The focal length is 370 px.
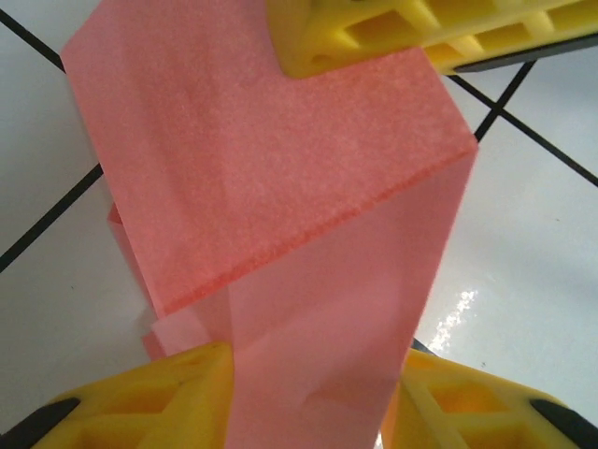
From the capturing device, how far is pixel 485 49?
65 millimetres

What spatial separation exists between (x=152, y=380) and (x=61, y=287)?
69 millimetres

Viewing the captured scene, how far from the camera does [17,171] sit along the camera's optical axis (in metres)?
0.126

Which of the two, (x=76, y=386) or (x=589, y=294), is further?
(x=589, y=294)

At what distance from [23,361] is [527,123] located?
20.4cm

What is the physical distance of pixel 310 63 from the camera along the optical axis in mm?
66

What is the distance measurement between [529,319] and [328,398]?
0.089 metres

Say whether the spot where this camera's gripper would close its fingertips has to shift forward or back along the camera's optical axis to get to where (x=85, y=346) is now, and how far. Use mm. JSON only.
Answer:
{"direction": "forward", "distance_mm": 22}

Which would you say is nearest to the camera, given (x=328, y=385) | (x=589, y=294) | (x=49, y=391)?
(x=328, y=385)

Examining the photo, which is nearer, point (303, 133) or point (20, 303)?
point (303, 133)

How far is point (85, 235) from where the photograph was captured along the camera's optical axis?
0.406ft

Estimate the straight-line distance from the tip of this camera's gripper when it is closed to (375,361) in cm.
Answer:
2.1

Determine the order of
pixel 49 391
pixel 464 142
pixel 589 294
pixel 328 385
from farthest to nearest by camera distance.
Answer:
pixel 589 294
pixel 49 391
pixel 328 385
pixel 464 142

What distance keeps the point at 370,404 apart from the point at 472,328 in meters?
0.065

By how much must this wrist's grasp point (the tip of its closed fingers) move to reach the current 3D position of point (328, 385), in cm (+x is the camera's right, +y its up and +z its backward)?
(0.6, -0.3, 0.7)

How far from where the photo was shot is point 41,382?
0.112 meters

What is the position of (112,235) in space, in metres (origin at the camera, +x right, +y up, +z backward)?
(-0.063, -0.003, -0.125)

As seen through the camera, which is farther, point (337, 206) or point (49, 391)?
point (49, 391)

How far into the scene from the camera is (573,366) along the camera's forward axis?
0.131 m

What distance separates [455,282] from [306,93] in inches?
3.70

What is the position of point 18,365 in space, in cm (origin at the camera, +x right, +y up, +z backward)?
(-8.6, -4.3, -11.2)

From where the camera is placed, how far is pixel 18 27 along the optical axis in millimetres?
139

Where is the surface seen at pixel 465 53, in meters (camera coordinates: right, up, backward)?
(0.030, 0.031, -0.066)

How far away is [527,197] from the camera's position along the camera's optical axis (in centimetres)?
14.5

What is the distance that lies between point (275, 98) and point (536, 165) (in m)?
0.125

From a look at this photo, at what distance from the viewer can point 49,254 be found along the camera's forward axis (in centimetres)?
12.1

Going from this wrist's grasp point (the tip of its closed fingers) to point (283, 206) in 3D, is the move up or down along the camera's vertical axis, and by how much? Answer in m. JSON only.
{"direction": "up", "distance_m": 0.038}
